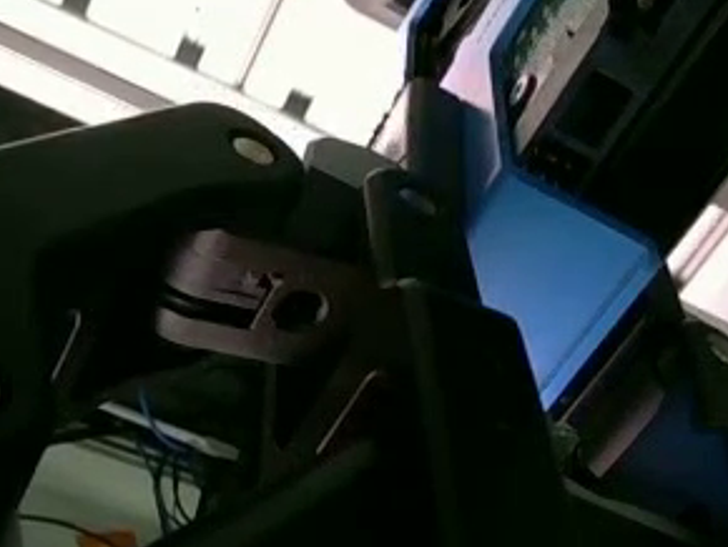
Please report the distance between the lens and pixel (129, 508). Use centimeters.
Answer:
142.3
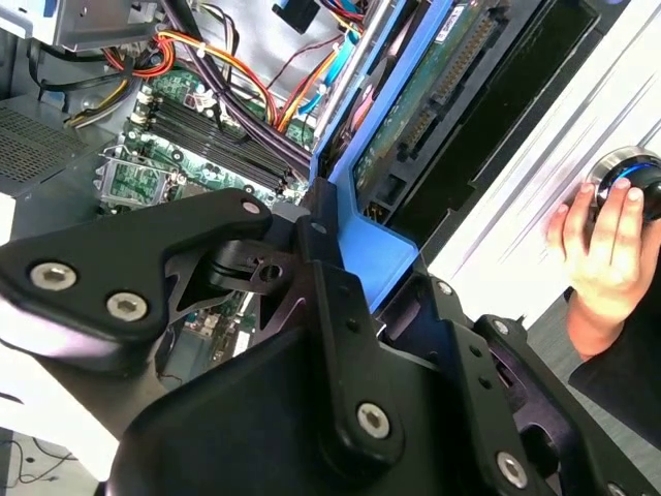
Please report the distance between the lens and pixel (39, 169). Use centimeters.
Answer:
29.5
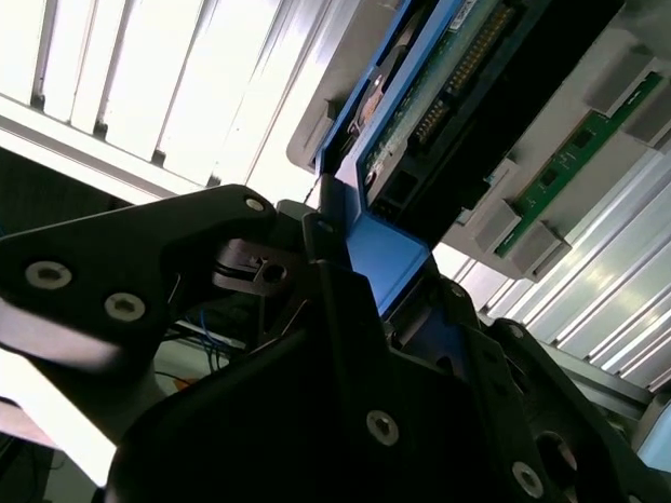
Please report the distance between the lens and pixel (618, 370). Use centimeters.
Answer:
39.2
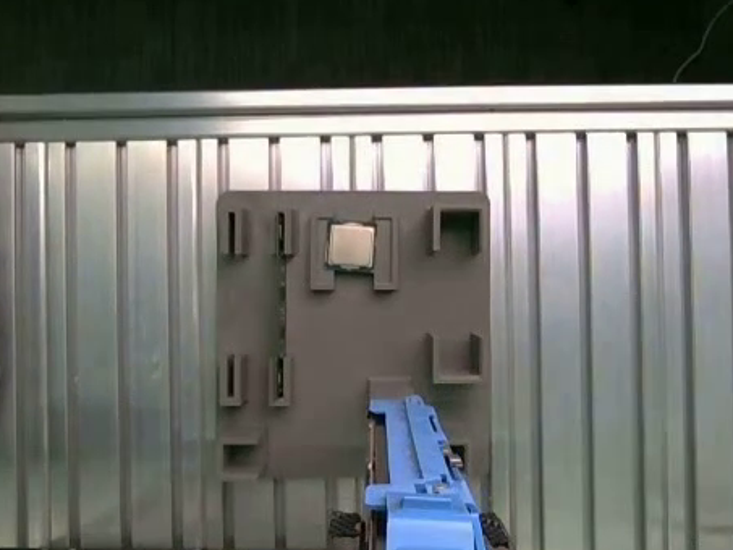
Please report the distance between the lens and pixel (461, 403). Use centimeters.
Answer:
48.3
